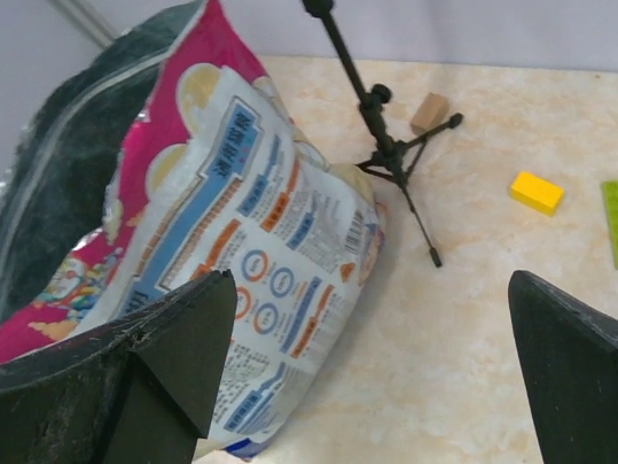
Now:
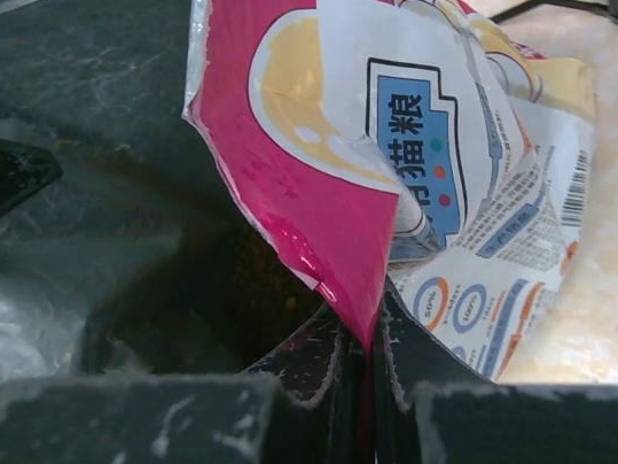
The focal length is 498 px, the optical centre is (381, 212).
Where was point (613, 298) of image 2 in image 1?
[389, 355]
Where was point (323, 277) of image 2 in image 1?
moved
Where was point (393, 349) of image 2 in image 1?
on the gripper
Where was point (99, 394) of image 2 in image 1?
on the gripper
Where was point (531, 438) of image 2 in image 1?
on the gripper
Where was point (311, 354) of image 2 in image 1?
on the gripper
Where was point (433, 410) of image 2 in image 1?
on the gripper
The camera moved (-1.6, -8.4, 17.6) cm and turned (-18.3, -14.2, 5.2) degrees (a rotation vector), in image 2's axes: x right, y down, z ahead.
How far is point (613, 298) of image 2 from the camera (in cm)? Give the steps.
Same point in image 1: (389, 355)
Lens distortion: small
With the camera's turn undone = (389, 355) rotated by (18.3, 14.2, -5.2) degrees = (520, 187)
Parallax in y = 187 - 298 = -111 px
Pixels from centre = 187 - 212 = -25 px
Depth = (focal length * move down - pixels from centre * move ahead) / parallax = (498 * (-8.4) - (-25) * 17.6) / (-111) = (-4183.2 - (-440)) / (-111) = -3743.2 / (-111) = 33.7 cm
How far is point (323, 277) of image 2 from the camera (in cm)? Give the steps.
Same point in image 1: it moved, so can't triangulate
Depth: about 9.8 cm
